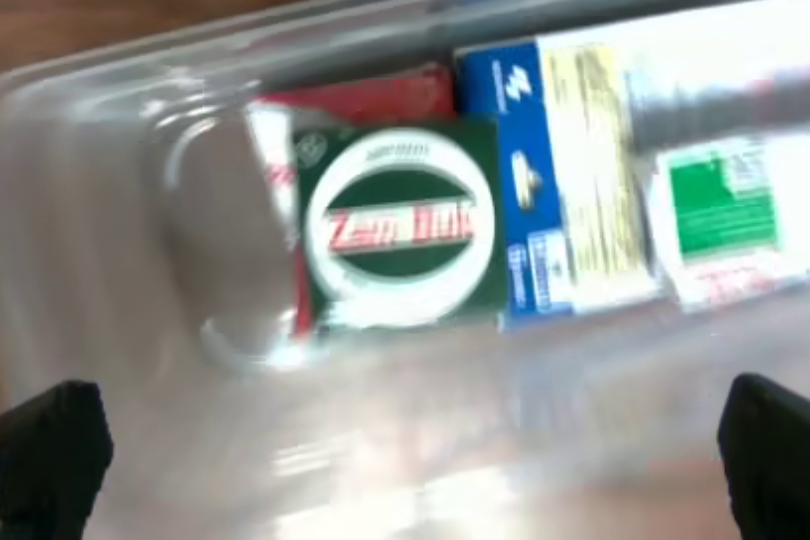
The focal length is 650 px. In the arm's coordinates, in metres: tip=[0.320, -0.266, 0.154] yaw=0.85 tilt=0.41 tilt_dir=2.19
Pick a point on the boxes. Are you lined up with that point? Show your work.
Boxes: at (711, 165)
Going straight down, the gripper lands at: (362, 275)
Error right in the image ~ 0.115 m
Error up in the image ~ 0.033 m
Image right, in the arm's axes = (cos(yaw), sin(yaw)) = (cos(0.85), sin(0.85)) = (0.660, 0.751)
Image up, in the arm's axes = (-sin(yaw), cos(yaw)) = (-0.751, 0.660)
Move = error right * image right + error up * image up = 0.115 * (0.660, 0.751) + 0.033 * (-0.751, 0.660) = (0.051, 0.108) m
Goal = tip + move = (0.320, -0.266) + (0.051, 0.108) = (0.371, -0.158) m
Length of the move = sqrt(0.051**2 + 0.108**2) = 0.119 m
Lined up (within 0.02 m)? 0.119 >= 0.02, so no
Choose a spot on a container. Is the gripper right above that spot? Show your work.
Container: at (56, 124)
Going straight down, the gripper lands at: (362, 275)
Error right in the image ~ -0.115 m
Error up in the image ~ 0.046 m
Image right, in the arm's axes = (cos(yaw), sin(yaw)) = (cos(0.85), sin(0.85)) = (0.660, 0.751)
Image up, in the arm's axes = (-sin(yaw), cos(yaw)) = (-0.751, 0.660)
Move = error right * image right + error up * image up = -0.115 * (0.660, 0.751) + 0.046 * (-0.751, 0.660) = (-0.110, -0.056) m
Goal = tip + move = (0.320, -0.266) + (-0.110, -0.056) = (0.210, -0.322) m
Length of the move = sqrt((-0.110)**2 + (-0.056)**2) = 0.123 m
Lined up (within 0.02 m)? 0.123 >= 0.02, so no
